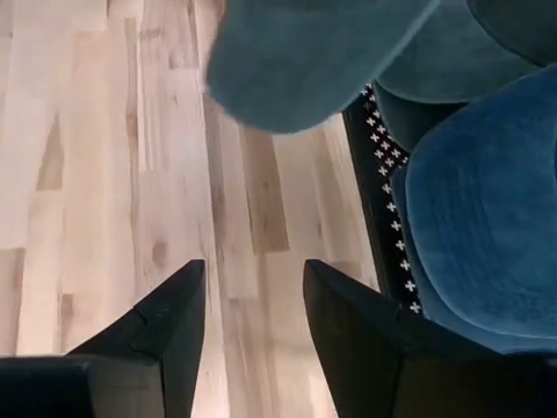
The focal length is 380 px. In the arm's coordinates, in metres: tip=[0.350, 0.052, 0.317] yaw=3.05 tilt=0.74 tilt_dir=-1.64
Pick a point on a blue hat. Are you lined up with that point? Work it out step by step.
Blue hat: at (497, 181)
Going straight down, the gripper lands at: (239, 338)
Gap right in the picture ≈ 0.145 m
Gap up in the picture ≈ 0.073 m
Picture right, in the arm's axes = (cos(yaw), sin(yaw)) = (cos(3.05), sin(3.05)) = (-0.996, 0.091)
Picture up, in the arm's axes = (-sin(yaw), cos(yaw)) = (-0.091, -0.996)
Move = gap right · picture right + gap up · picture up = 0.145 · (-0.996, 0.091) + 0.073 · (-0.091, -0.996) = (-0.151, -0.060) m
New position = tip + move = (0.350, 0.052) + (-0.151, -0.060) = (0.199, -0.008) m
Distance to move = √((-0.151)² + (-0.060)²) = 0.162 m
Lined up (within 0.02 m)? 0.162 ≥ 0.02, so no
